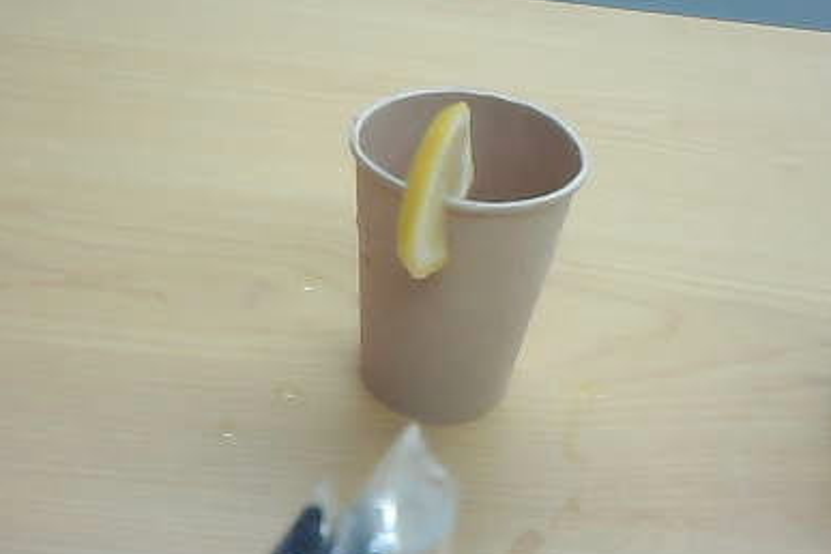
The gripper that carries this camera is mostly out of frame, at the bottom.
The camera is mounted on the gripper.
1. How far ahead of your fingertips is the beige paper cup at (462, 260), counting only the way the gripper faces (m)?
0.165 m.
2. How far must the arm move sideways so the gripper is aligned with the beige paper cup at (462, 260) (m)?
About 0.018 m right.
